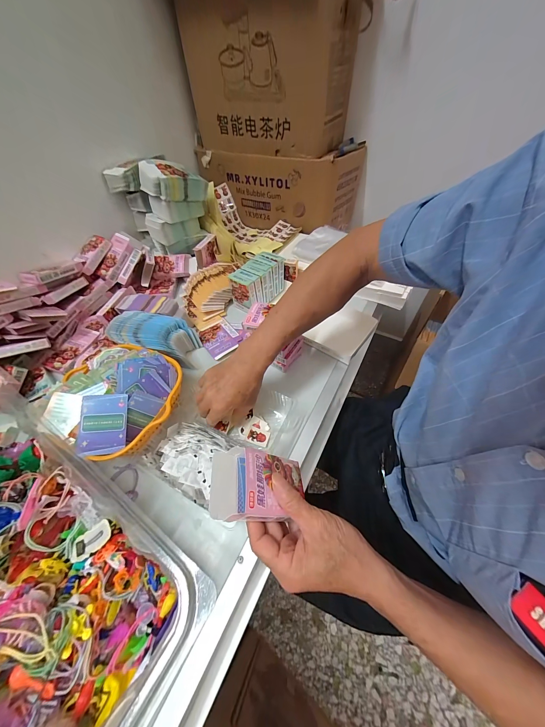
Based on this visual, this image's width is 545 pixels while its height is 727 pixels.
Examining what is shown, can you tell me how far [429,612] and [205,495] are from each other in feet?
0.90

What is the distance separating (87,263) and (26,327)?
0.21 m

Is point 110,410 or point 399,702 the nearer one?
point 110,410

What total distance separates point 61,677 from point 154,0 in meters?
1.23

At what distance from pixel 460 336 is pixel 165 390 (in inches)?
16.48

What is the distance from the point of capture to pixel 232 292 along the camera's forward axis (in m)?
0.63

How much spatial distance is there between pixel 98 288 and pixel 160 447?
0.49m

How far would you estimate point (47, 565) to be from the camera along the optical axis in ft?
0.97

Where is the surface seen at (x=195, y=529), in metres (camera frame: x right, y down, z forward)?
(-0.115, 0.249, 0.372)

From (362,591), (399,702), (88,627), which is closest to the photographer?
(362,591)

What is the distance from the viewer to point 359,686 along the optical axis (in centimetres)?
69.6

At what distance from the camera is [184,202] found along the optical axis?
0.70 meters

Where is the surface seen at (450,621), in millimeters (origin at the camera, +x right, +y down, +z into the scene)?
(160, 231, 222)

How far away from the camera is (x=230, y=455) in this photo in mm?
288

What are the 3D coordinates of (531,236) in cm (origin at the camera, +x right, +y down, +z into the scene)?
(19.3, -9.5, 18.4)

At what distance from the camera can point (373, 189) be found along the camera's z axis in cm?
105.2

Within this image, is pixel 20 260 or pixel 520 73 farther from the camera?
pixel 520 73

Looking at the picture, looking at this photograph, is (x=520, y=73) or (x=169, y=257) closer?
(x=169, y=257)

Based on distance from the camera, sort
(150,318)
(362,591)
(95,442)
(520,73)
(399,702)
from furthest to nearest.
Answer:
(520,73) → (399,702) → (150,318) → (95,442) → (362,591)

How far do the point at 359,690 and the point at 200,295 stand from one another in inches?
46.55

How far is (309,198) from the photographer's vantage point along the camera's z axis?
0.83m

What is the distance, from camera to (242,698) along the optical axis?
0.47 meters

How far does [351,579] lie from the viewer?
228 mm
